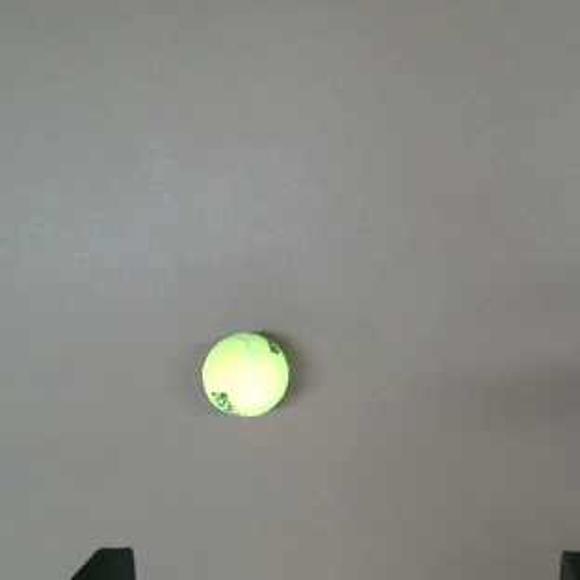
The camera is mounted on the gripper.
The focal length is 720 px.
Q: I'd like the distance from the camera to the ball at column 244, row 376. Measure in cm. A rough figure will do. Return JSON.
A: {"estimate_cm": 57}
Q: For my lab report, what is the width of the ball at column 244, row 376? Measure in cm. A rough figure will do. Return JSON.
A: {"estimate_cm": 7}
